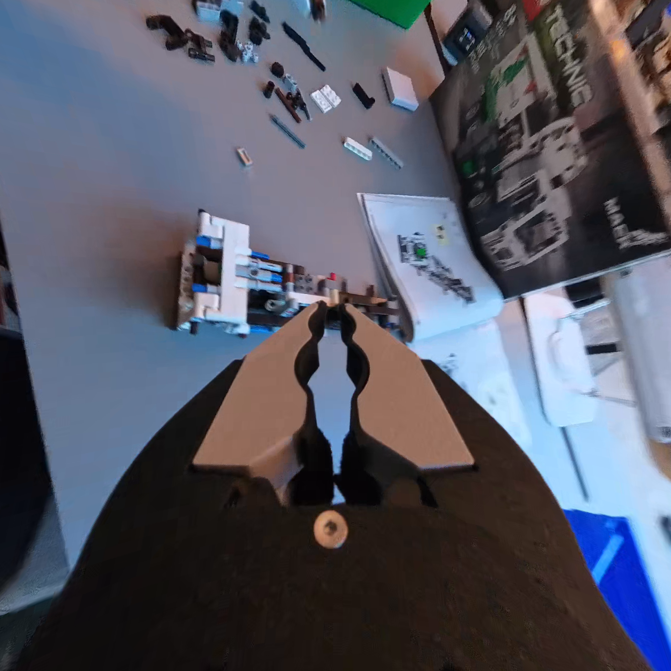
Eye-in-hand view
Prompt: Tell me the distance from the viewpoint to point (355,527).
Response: ~5.0 cm

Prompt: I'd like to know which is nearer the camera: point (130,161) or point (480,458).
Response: Point (480,458)

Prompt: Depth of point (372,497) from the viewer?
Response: ~25.0 cm

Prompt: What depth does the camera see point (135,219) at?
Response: ~22.1 cm

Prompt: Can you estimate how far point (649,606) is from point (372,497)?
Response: ~32.9 cm

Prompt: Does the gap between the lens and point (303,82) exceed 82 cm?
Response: No

